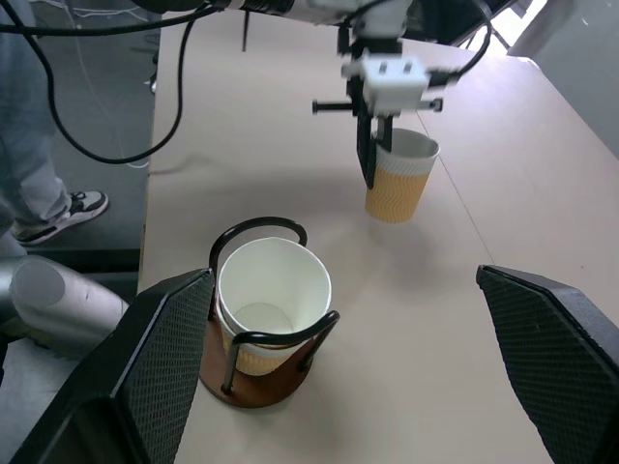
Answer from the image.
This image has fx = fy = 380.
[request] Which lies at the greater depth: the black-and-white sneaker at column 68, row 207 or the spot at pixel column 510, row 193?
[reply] the black-and-white sneaker at column 68, row 207
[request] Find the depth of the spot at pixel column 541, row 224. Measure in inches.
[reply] 20.8 in
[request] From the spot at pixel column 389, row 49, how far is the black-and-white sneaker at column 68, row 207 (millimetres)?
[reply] 1070 mm
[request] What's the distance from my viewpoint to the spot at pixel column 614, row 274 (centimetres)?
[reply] 50.5 cm
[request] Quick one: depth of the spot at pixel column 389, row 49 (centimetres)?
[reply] 34.5 cm
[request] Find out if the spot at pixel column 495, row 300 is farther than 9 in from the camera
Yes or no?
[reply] no
